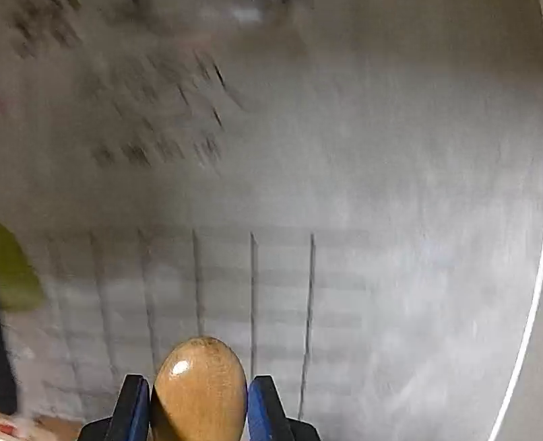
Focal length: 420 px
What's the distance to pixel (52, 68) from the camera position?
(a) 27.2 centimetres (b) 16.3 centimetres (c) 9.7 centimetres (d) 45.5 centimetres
(a)
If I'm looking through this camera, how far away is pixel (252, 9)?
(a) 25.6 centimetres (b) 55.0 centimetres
(a)
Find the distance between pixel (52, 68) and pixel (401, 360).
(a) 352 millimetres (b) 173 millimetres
(a)
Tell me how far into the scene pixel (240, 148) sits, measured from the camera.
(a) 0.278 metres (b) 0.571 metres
(a)
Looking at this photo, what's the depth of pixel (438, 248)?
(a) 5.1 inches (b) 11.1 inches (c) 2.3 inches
(b)
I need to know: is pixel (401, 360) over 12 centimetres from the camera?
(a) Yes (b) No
(a)
